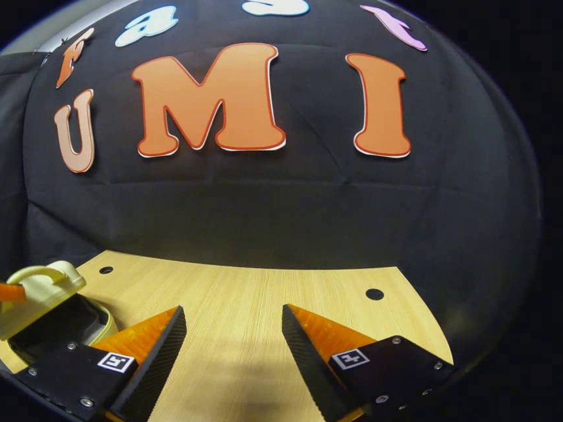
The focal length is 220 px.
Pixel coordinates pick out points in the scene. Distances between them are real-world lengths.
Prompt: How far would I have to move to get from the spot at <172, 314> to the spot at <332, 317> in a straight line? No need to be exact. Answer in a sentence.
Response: The direct distance between the spot at <172, 314> and the spot at <332, 317> works out to 44 centimeters.

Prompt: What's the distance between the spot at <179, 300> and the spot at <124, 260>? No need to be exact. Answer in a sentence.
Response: Between the spot at <179, 300> and the spot at <124, 260>, the distance is 35 centimeters.

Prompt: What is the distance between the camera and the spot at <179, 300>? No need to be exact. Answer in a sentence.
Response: The z-distance from the camera to the spot at <179, 300> is 45 centimeters.

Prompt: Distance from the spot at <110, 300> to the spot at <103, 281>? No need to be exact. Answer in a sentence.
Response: Measured point to point, the spot at <103, 281> and the spot at <110, 300> are 13 centimeters apart.

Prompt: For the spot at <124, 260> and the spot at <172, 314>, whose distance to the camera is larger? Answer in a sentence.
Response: Between the spot at <124, 260> and the spot at <172, 314>, the more distant from the lens is the spot at <124, 260>.

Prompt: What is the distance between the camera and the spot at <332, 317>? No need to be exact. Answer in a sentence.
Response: From the lens, the spot at <332, 317> is about 45 centimeters away.

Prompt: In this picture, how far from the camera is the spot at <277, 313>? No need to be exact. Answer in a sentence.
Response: Looking through the camera, the spot at <277, 313> is about 45 centimeters away.

